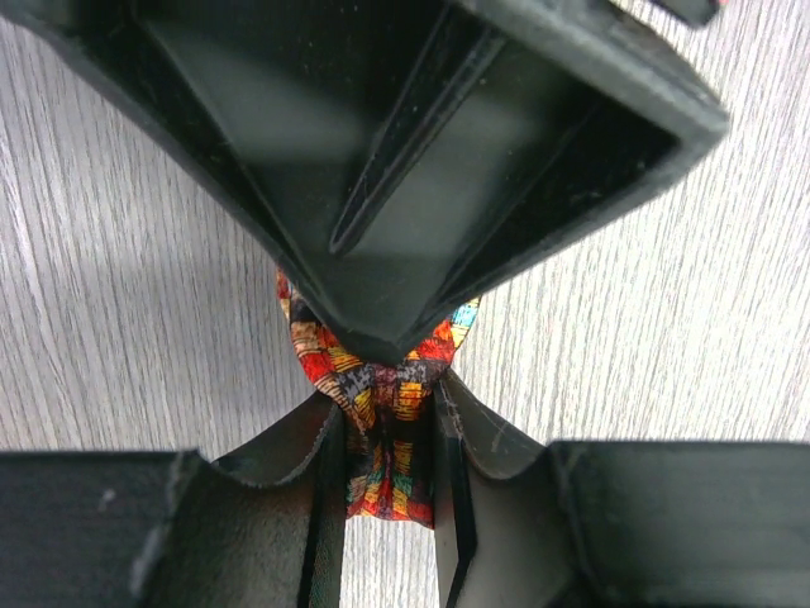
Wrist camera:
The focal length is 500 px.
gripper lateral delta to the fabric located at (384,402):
Left by 2 mm.
